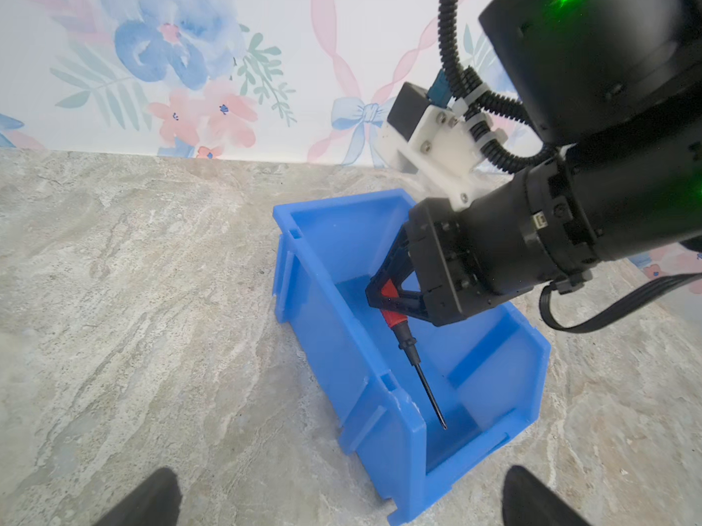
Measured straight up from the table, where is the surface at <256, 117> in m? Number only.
0.052

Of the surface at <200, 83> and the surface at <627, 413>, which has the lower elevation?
surface at <627, 413>

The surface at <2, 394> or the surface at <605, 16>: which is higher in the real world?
surface at <605, 16>

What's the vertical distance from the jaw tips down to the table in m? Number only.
0.192

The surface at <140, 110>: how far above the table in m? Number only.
0.047

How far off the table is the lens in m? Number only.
0.293

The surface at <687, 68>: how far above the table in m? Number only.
0.286

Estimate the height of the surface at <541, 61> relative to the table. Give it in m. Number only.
0.274

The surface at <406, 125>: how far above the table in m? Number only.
0.212

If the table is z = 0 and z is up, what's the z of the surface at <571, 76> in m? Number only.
0.274

